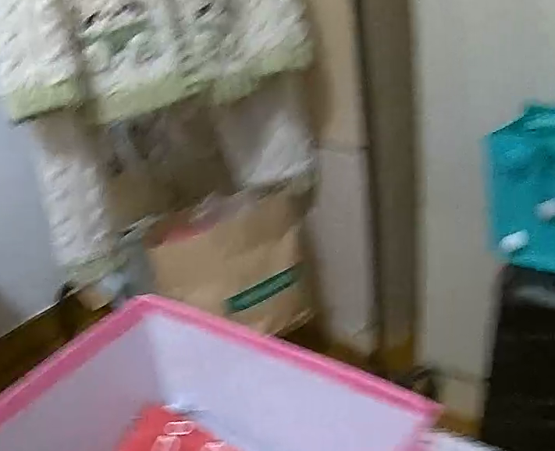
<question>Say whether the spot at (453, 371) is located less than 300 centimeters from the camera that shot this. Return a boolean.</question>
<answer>true</answer>
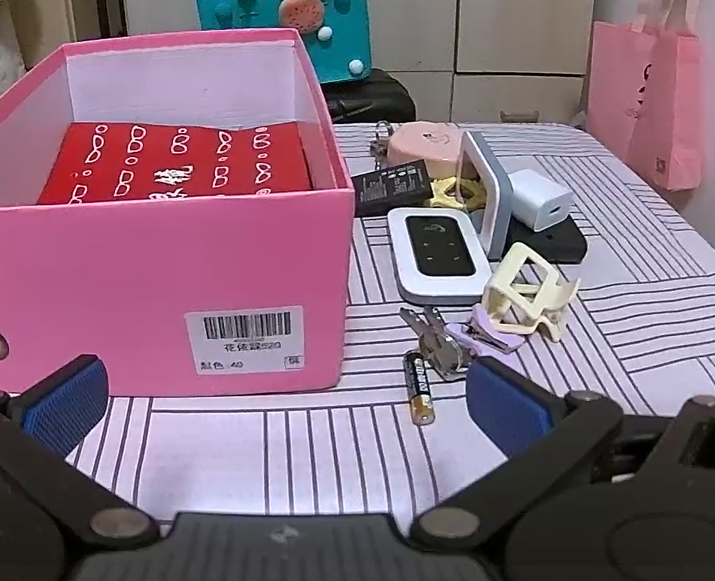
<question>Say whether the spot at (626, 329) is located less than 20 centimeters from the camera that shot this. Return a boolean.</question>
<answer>false</answer>
